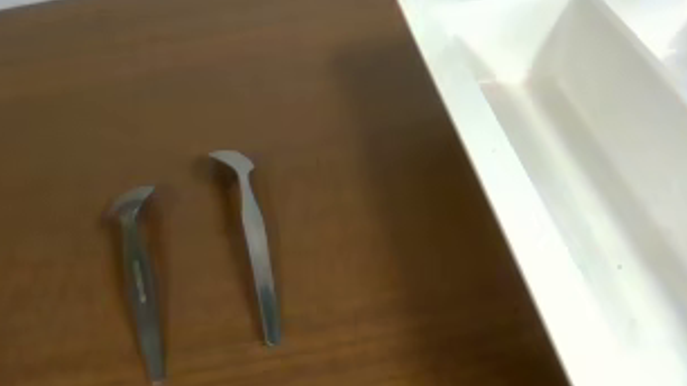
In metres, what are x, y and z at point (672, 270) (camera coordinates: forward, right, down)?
(0.310, 0.130, 0.032)

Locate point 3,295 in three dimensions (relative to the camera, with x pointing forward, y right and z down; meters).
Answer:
(0.324, -0.160, 0.048)

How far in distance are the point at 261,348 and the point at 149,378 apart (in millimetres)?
47

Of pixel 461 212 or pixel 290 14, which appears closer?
pixel 461 212

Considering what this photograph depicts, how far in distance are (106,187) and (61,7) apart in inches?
9.96

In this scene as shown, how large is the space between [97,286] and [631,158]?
25.1 centimetres

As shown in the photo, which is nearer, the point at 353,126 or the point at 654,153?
the point at 654,153

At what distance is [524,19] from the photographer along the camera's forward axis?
40.4cm

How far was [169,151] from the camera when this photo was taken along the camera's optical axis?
402 mm

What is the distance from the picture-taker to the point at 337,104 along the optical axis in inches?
16.63

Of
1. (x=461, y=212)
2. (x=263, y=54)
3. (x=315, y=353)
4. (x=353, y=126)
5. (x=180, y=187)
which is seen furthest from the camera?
(x=263, y=54)

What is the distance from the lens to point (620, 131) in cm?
36.1

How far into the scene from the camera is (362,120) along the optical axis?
0.409m

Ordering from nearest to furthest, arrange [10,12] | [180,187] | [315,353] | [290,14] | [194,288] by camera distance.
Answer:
[315,353] < [194,288] < [180,187] < [290,14] < [10,12]

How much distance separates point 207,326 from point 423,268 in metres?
0.096

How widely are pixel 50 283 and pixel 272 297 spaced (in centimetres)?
10.9

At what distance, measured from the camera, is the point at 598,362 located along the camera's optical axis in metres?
0.220

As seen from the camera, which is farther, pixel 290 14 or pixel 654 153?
pixel 290 14

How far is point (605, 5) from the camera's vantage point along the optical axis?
385mm

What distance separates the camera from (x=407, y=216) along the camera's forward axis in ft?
1.135

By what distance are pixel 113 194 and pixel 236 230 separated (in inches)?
3.07

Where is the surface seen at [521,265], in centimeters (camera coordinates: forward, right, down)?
(25.2, 5.8, 2.5)

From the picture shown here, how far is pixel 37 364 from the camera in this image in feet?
0.958
